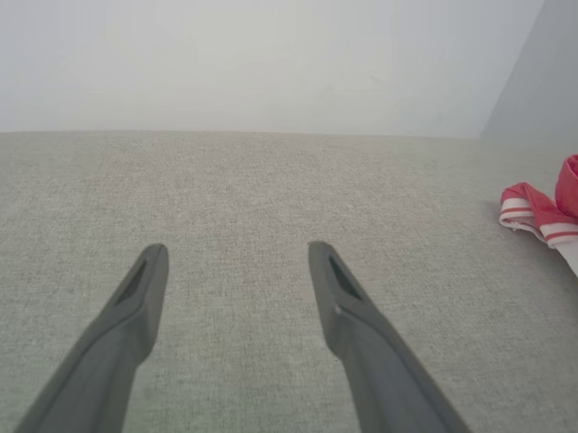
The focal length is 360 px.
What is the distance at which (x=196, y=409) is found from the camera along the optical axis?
16.0 centimetres

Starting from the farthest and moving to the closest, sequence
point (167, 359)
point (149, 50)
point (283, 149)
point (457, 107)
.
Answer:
point (457, 107)
point (149, 50)
point (283, 149)
point (167, 359)

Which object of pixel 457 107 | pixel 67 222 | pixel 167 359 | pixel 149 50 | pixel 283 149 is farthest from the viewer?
pixel 457 107

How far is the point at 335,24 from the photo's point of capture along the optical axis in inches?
20.76

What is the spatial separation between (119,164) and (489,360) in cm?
30.7

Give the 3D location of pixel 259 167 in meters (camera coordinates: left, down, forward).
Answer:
(0.027, -0.046, 0.324)

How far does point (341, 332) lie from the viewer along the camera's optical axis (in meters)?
0.080

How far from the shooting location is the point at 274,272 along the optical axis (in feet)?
0.735

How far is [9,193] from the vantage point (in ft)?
0.849

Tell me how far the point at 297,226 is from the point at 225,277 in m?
0.069

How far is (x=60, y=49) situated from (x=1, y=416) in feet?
1.626

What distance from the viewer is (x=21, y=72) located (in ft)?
1.499

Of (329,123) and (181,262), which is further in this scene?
(329,123)

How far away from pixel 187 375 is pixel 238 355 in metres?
0.027

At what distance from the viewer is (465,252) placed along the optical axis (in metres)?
0.265

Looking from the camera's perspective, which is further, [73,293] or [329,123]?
[329,123]

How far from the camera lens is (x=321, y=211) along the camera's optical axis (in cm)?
27.8

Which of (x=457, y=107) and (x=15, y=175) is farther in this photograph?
(x=457, y=107)

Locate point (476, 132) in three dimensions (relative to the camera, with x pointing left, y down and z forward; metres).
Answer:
(-0.358, -0.163, 0.712)

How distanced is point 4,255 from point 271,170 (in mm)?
214

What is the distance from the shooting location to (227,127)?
58.8 centimetres

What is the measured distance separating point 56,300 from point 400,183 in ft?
0.919

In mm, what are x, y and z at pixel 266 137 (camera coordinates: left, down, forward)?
(25, -91, 399)
